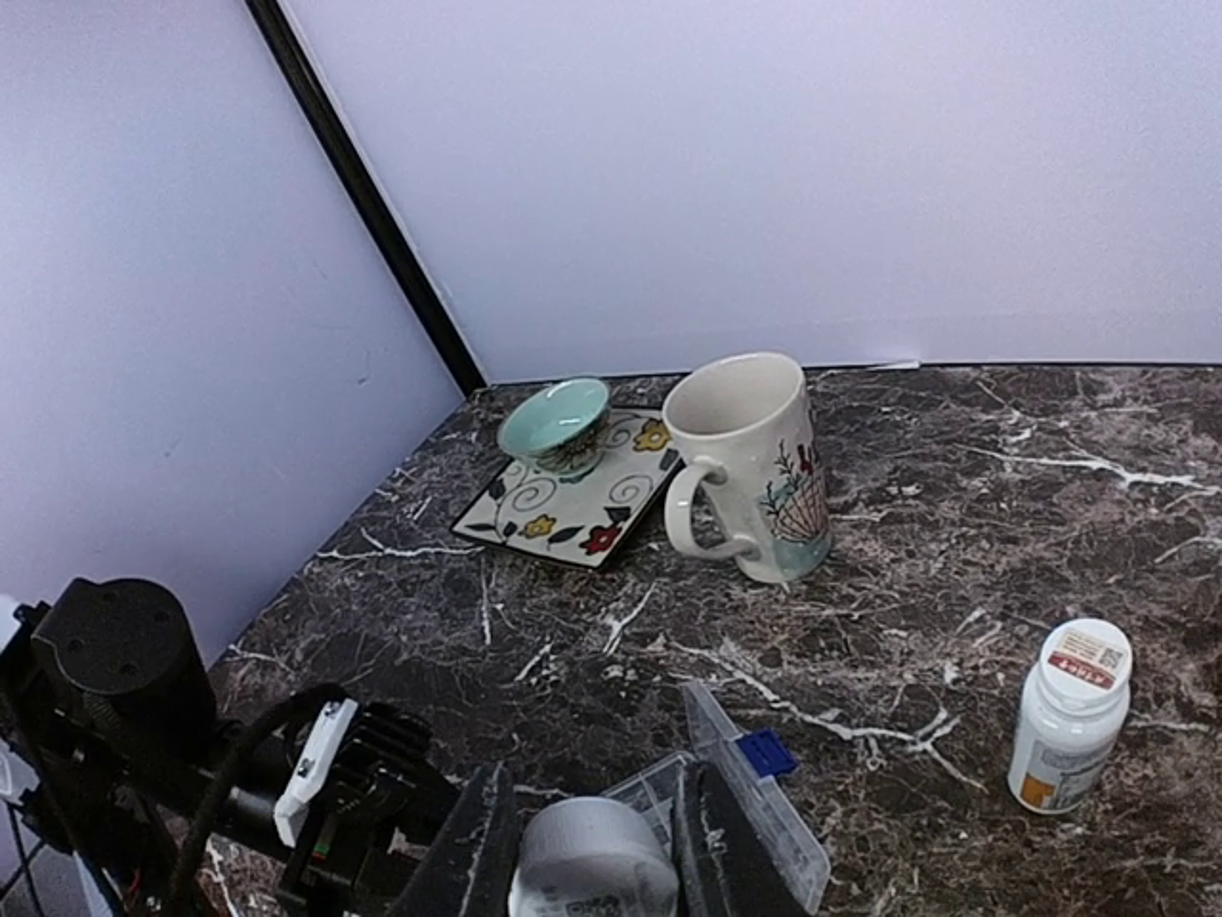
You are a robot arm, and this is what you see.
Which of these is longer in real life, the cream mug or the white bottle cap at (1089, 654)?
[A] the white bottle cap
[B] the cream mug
B
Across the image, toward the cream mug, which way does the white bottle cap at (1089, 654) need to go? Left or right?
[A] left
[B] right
A
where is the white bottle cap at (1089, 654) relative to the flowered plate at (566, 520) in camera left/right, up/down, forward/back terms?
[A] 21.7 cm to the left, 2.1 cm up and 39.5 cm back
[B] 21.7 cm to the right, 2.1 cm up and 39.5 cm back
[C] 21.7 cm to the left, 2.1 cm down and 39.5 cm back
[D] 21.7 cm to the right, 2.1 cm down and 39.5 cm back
D
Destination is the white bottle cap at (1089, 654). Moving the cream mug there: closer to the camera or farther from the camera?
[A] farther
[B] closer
B
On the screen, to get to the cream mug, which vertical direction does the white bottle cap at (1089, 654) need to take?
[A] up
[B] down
A
